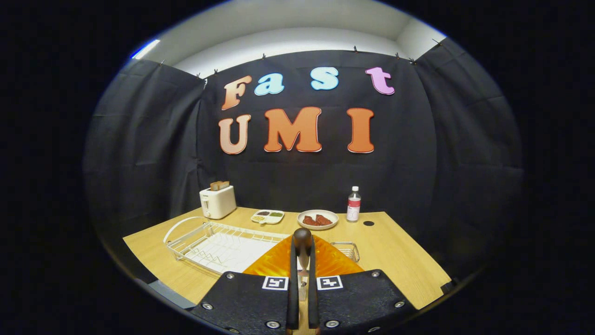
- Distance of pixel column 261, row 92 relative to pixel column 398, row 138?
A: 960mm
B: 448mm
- A
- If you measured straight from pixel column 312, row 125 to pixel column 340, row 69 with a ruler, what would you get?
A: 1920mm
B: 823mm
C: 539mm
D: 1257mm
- C
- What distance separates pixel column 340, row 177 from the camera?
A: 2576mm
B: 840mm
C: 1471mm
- B
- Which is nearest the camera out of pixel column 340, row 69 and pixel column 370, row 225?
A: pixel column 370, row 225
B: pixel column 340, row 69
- A
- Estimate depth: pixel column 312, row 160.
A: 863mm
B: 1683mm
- A
